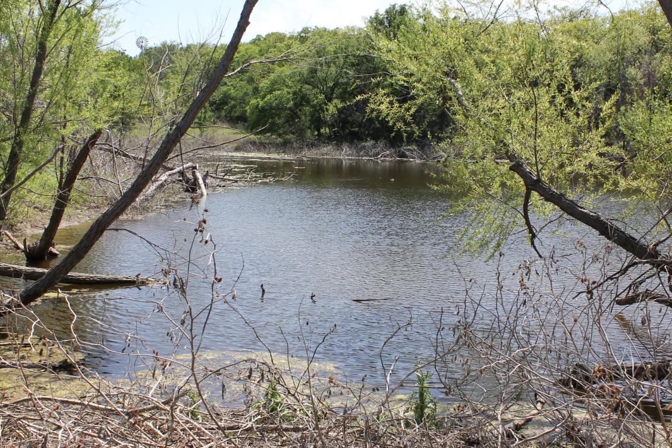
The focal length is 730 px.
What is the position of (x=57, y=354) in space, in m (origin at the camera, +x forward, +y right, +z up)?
(8.70, -3.23, -1.52)

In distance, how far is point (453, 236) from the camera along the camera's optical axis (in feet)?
53.8

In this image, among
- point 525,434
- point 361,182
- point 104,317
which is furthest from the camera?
point 361,182

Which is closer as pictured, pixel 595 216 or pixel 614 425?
pixel 614 425

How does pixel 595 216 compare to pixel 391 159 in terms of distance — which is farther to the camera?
pixel 391 159

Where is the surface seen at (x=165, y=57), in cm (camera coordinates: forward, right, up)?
(1429, -323, 318)

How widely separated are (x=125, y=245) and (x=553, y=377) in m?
13.5

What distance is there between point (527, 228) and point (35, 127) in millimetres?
6323

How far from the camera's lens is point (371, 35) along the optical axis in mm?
10483

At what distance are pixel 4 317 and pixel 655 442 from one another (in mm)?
8966

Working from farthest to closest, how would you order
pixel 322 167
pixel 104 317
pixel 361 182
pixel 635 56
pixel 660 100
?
pixel 322 167 → pixel 361 182 → pixel 635 56 → pixel 660 100 → pixel 104 317

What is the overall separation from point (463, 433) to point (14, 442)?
7.88ft

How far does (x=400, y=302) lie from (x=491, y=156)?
9.19 feet

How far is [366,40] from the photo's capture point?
11.5m

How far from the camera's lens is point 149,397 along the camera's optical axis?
12.1 ft

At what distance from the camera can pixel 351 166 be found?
40.6m

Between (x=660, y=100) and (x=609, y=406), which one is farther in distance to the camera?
(x=660, y=100)

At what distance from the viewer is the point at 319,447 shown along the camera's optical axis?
3.82 meters

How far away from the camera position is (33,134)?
918 cm

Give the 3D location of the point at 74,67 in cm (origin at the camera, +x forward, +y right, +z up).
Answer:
(946, -327, 195)

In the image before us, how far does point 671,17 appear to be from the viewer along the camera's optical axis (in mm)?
7175

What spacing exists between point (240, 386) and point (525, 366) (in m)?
4.08

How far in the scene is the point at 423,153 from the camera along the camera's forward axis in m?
40.6
